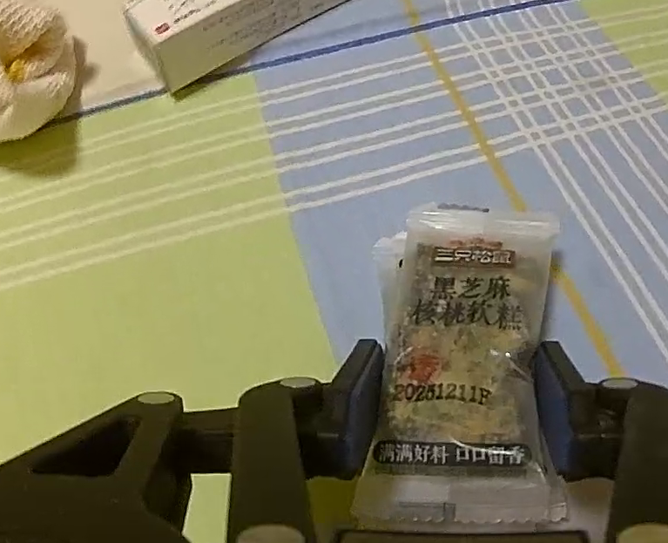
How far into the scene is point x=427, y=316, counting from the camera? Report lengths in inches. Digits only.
6.0
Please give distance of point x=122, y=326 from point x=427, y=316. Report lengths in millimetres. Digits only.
97
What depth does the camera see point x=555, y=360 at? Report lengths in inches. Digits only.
5.1
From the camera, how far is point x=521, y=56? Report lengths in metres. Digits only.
0.238
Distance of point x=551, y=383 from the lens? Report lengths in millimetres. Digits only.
123
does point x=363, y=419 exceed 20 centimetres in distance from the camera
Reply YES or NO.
NO.
